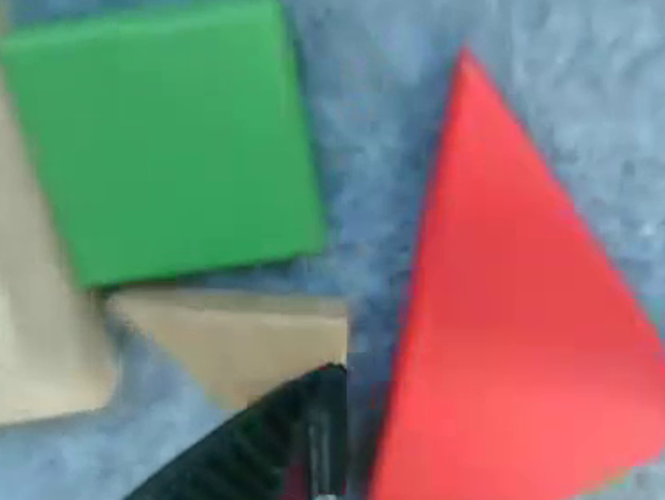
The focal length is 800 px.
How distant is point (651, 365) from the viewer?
0.116 m

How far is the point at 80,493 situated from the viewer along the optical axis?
14.8cm

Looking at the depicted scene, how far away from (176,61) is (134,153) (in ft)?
0.047

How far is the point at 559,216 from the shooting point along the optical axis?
108 millimetres

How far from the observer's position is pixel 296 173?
0.109m

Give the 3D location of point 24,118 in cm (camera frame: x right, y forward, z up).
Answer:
(-4.0, 10.9, 1.7)

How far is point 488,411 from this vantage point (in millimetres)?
120

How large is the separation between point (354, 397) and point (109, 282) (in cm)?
4.3

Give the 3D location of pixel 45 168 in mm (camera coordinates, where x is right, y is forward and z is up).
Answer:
(-39, 112, 11)

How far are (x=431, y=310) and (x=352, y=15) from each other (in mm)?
42

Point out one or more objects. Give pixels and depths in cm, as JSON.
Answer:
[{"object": "red triangle", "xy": [520, 328], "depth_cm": 11.4}]

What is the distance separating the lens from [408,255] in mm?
120

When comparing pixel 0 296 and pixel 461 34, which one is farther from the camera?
pixel 0 296

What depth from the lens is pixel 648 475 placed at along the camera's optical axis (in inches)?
5.28

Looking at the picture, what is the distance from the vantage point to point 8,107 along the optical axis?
0.113m

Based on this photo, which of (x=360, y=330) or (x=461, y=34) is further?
(x=360, y=330)

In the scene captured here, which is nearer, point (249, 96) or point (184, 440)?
point (249, 96)
